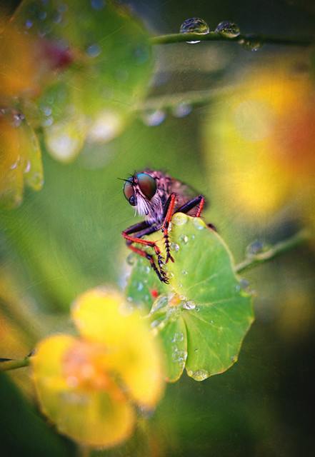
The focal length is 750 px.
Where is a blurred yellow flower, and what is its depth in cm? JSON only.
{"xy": [98, 370], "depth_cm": 6.6}
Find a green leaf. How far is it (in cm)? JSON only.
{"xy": [197, 302], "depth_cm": 6.1}
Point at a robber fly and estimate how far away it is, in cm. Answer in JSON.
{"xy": [158, 212], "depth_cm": 6.4}
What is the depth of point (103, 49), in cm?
6.4
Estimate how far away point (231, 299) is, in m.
0.059
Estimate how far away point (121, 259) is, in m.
0.069
